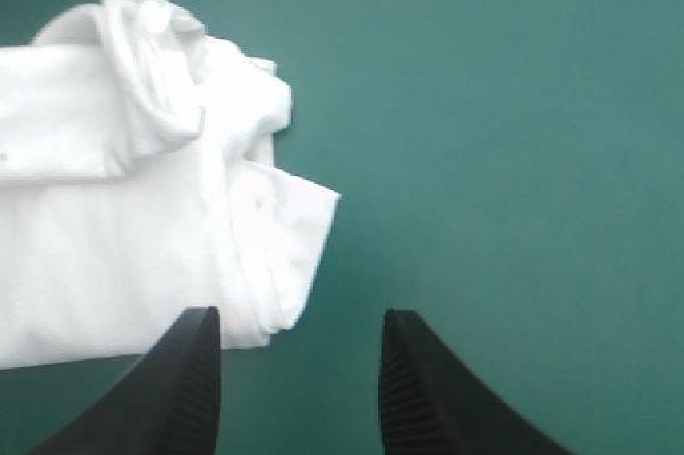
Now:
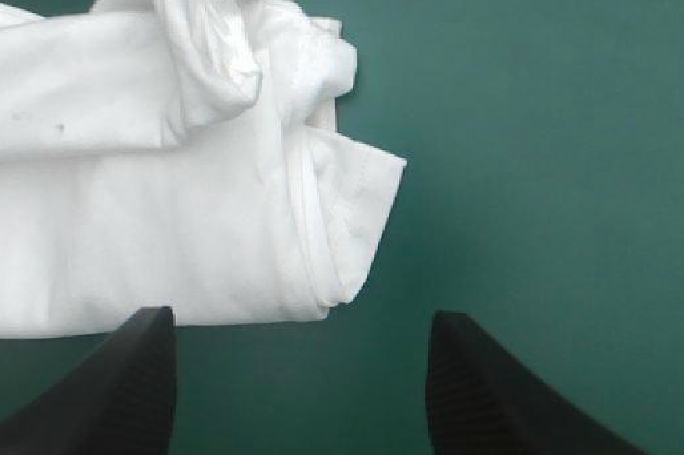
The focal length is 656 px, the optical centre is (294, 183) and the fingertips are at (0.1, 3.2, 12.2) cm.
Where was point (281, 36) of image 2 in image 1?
[221, 73]
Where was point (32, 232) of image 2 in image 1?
out of view
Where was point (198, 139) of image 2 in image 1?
[144, 169]
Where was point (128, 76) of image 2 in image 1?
[72, 107]
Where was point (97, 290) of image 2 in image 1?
[41, 321]
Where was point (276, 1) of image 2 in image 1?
[215, 40]
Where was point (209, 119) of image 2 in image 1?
[156, 149]
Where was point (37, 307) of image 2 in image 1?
out of view
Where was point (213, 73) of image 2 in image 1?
[159, 106]
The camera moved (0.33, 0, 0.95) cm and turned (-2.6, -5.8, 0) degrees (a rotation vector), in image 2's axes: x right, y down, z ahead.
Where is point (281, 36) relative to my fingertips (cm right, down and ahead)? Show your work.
Match in image 1: (221, 73)
Lens distortion: small
Corrected for the turn = (221, 73) rotated by (2.6, 5.8, 0) degrees = (287, 43)
Shift in y = 43 - 36 = 7 px, too small to triangulate
Depth ≈ 22.9 cm
Right of the camera = (x - centre x) × depth / focal length = (281 - 294) × 22.9 / 656 = -0.5 cm
Down from the camera = (y - centre y) × depth / focal length = (36 - 183) × 22.9 / 656 = -5.1 cm
Offset = (right, down, depth) - fingertips = (-0.5, -5.1, 22.9) - (0.1, 3.2, 12.2) = (-0.6, -8.3, 10.7) cm
If I closed now, would that point be between the fingertips? no
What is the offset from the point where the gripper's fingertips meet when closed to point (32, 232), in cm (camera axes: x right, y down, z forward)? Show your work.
Match in image 1: out of view, so can't triangulate
Depth ≈ 26.4 cm
Right of the camera = (x - centre x) × depth / focal length = (32 - 294) × 26.4 / 656 = -10.5 cm
Down from the camera = (y - centre y) × depth / focal length = (232 - 183) × 26.4 / 656 = 2.0 cm
Offset = (right, down, depth) - fingertips = (-10.5, 2.0, 26.4) - (0.1, 3.2, 12.2) = (-10.6, -1.2, 14.2) cm
If I closed now, would that point be between the fingertips? no
